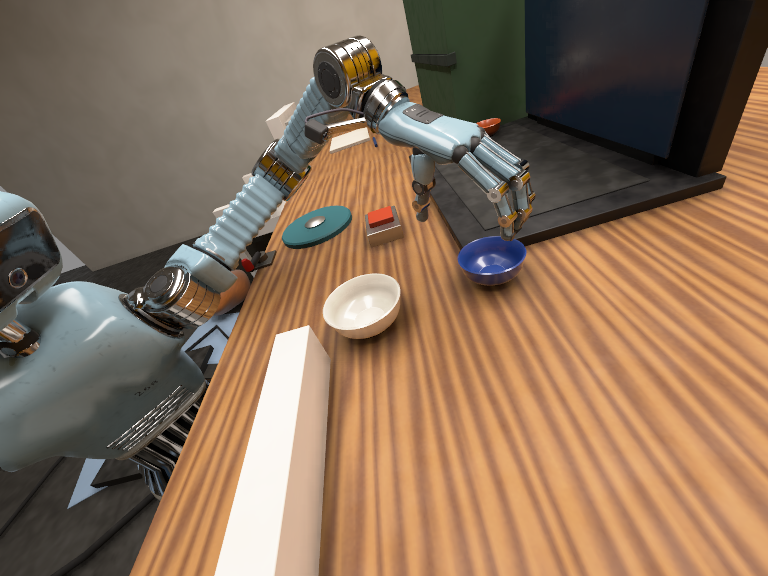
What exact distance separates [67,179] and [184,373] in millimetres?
3970

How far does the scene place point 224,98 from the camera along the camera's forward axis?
113.00 inches

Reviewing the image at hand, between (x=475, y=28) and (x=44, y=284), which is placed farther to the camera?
(x=475, y=28)

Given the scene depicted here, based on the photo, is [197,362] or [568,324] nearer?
[568,324]

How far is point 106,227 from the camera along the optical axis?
3485mm

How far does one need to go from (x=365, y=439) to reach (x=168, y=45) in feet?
11.911

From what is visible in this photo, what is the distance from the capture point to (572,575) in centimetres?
22.9

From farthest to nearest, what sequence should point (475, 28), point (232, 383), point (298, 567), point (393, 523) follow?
point (475, 28) → point (232, 383) → point (393, 523) → point (298, 567)

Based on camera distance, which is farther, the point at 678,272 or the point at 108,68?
the point at 108,68

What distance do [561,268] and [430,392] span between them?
280 mm

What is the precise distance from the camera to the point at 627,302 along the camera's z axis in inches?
15.47

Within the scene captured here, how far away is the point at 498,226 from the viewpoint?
563 millimetres

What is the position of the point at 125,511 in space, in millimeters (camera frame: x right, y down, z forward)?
(-1024, 885, 1233)

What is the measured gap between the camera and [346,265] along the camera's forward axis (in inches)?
25.96

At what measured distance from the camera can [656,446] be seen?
273 millimetres

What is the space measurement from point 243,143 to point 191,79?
0.616 meters

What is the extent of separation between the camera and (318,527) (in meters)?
0.295

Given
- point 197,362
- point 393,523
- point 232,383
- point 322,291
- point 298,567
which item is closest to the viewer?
point 298,567

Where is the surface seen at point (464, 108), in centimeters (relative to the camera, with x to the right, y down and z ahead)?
(26.5, -59.1, 102.6)

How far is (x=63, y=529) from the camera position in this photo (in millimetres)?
1251

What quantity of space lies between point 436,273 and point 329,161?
1.046 meters

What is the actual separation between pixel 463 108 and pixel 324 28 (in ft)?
7.895

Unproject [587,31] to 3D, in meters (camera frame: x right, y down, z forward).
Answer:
(0.400, -0.504, 0.612)
